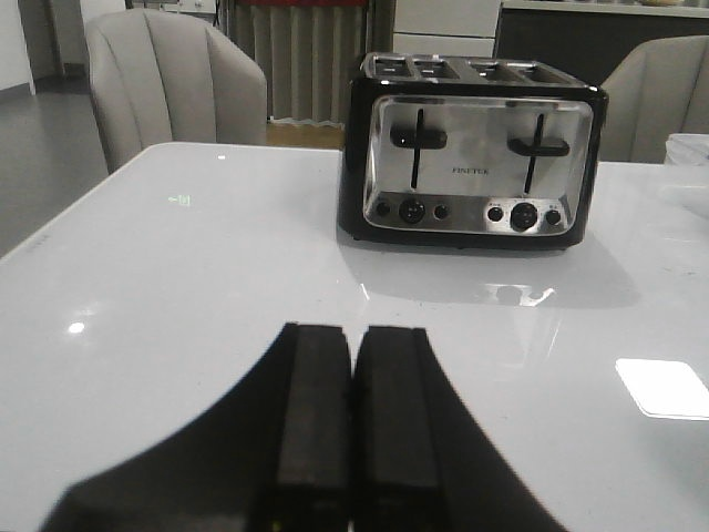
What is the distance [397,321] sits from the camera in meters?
0.458

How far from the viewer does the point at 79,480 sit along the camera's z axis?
0.302 meters

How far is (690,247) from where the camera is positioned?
0.626m

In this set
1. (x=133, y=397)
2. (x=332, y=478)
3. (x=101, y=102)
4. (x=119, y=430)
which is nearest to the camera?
(x=332, y=478)

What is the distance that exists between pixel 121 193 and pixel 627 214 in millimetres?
651

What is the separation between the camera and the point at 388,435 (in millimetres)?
81

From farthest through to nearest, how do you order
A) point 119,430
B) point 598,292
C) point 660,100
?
point 660,100 → point 598,292 → point 119,430

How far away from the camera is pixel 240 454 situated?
7.3 centimetres

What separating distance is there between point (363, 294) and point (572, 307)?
0.188m

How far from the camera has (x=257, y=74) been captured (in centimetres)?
158.7

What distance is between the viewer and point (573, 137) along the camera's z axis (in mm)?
528

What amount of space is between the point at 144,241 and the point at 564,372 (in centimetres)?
42.5

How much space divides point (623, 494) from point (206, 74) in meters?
1.520

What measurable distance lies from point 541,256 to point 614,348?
0.163 m

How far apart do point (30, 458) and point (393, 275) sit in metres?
0.324

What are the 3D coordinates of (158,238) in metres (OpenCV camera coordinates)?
(-0.210, -0.003, 0.582)

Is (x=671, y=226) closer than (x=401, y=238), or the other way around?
(x=401, y=238)

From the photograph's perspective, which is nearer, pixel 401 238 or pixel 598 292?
pixel 598 292

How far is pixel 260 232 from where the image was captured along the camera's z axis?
60.8 centimetres

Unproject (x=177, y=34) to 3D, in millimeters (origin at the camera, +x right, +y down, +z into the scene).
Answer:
(-483, -561, 1488)

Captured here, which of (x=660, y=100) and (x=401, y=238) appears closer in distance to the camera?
(x=401, y=238)

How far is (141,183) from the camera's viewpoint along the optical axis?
2.385ft

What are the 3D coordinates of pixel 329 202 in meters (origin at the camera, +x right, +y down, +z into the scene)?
(-0.034, -0.051, 0.702)
